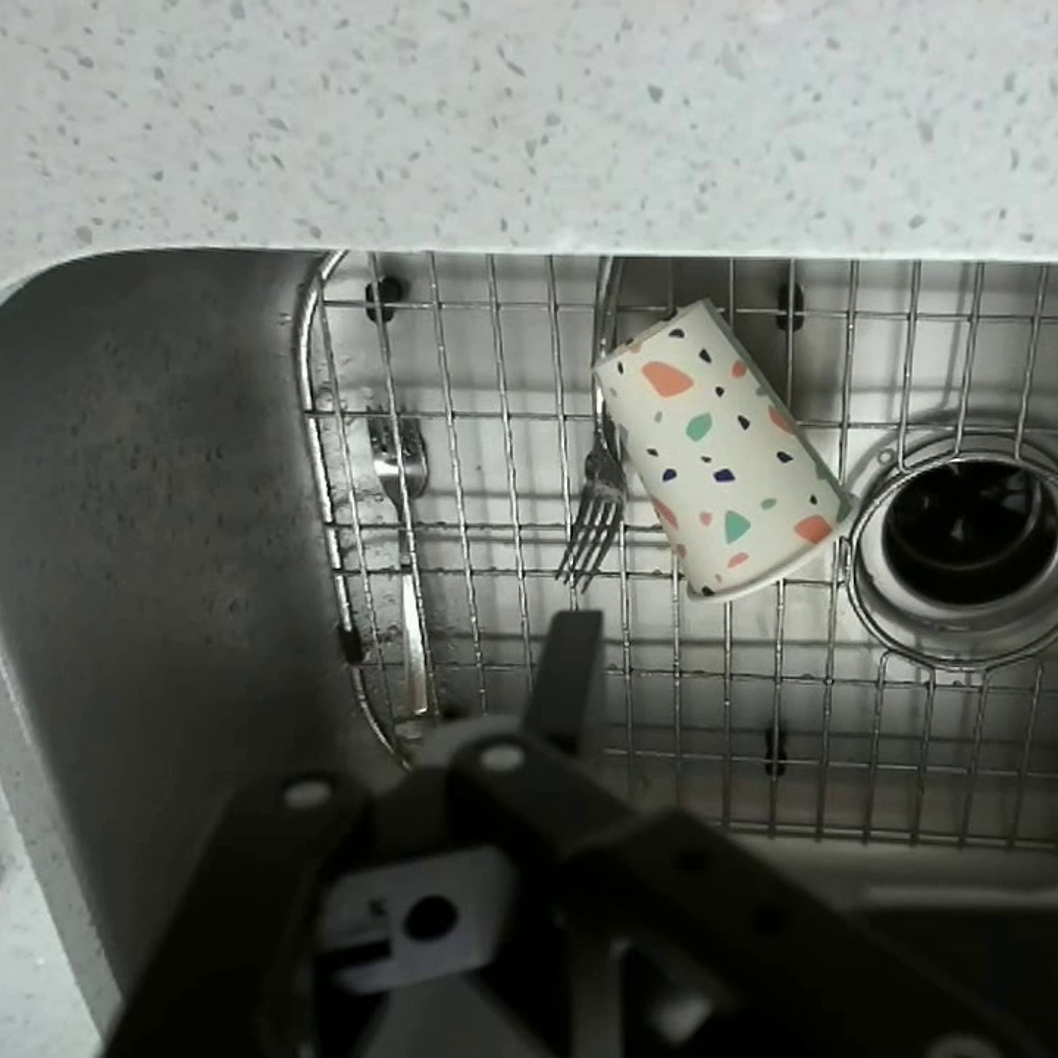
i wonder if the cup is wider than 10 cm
No.

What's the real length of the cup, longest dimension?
About 11.5 cm.

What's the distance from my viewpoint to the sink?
About 44.2 cm.

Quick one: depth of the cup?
About 43.6 cm.

